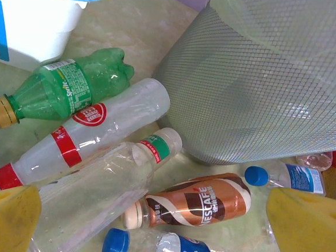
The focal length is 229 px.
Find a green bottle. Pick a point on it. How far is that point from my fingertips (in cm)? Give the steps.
Where the fingertips would meet: at (153, 183), depth ≈ 9.5 cm
Green bottle: at (75, 84), depth ≈ 24.0 cm
Ahead = object depth − fingertip depth = 24.0 − 9.5 = 14.5 cm
Right of the fingertips ≈ -8.0 cm
Down from the fingertips ≈ -5.9 cm
Distance = √(ahead² + right² + down²) = √(14.5² + (-8.0)² + (-5.9)²) = 17.6 cm
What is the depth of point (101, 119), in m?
0.245
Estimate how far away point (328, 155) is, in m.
0.415
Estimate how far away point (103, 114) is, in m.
0.249
